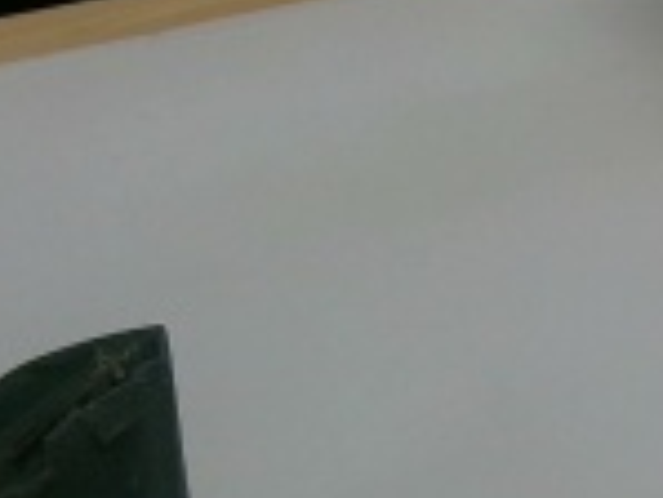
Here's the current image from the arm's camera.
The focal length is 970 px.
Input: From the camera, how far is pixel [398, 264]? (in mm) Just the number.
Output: 271
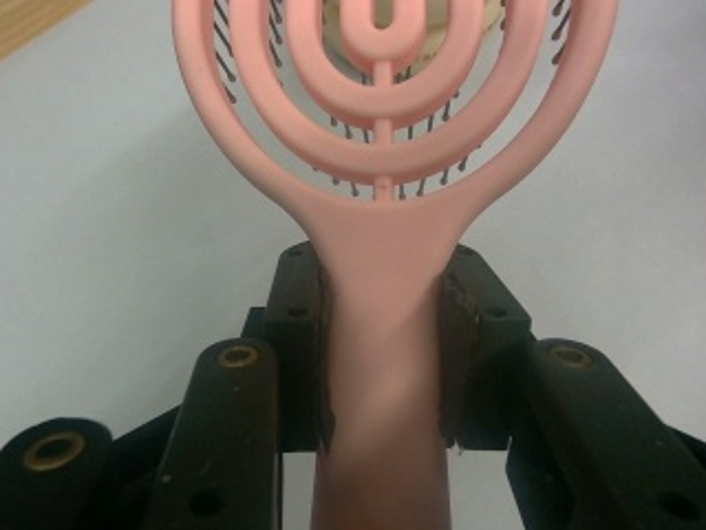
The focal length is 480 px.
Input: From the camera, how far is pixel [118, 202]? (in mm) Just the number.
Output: 242
